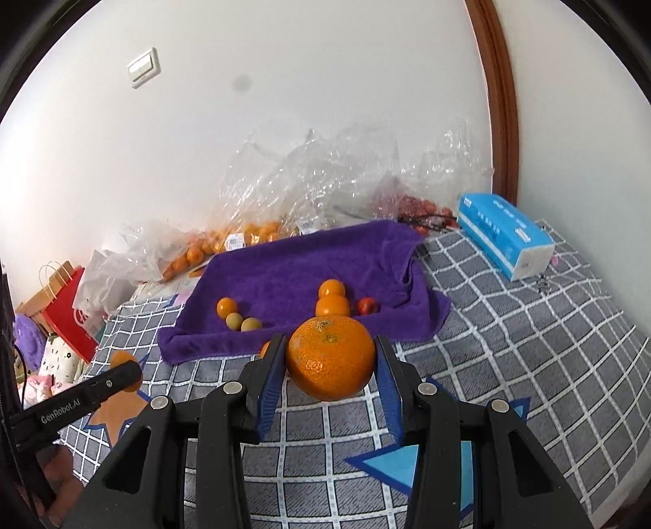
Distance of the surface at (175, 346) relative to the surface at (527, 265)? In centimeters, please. 47.7 centimeters
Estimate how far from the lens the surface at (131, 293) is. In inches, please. 21.6 inches
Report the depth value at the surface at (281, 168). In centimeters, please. 46.5 centimeters
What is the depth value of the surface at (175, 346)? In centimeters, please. 27.7 centimeters
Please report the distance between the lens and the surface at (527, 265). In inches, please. 10.1 inches
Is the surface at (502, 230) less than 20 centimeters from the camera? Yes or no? No
